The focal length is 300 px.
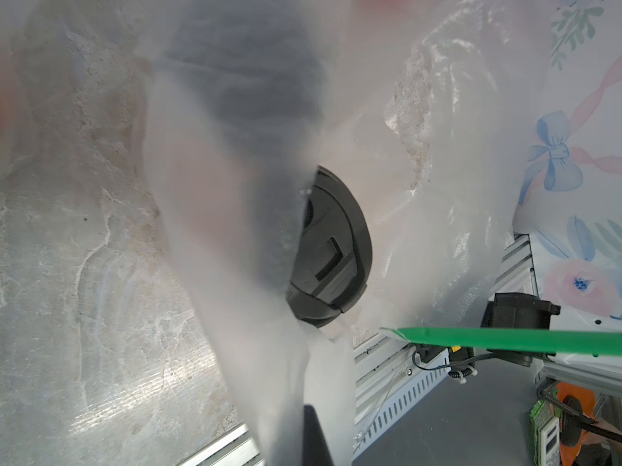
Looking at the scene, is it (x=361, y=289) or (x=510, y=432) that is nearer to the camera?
(x=361, y=289)

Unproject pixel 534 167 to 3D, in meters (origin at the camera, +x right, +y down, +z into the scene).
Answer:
(0.462, -0.126, 0.643)

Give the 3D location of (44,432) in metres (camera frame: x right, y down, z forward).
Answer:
(-0.214, 0.150, 0.230)

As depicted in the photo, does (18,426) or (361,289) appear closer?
(361,289)

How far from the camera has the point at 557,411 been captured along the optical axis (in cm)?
70.0

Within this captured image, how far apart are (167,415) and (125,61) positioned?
0.307m

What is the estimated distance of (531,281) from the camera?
681 millimetres

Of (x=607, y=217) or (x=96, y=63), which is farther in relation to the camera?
(x=607, y=217)

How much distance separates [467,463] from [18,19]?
78.8 cm

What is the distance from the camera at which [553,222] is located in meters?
0.639

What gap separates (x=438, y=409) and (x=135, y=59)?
1.951 ft

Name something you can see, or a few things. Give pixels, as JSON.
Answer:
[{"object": "film", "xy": [252, 298]}]

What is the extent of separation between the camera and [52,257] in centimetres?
23.8

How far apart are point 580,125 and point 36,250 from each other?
0.808 meters

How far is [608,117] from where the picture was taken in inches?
21.27

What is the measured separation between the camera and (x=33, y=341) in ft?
0.752

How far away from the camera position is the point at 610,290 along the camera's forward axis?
59.1cm

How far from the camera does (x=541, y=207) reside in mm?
651
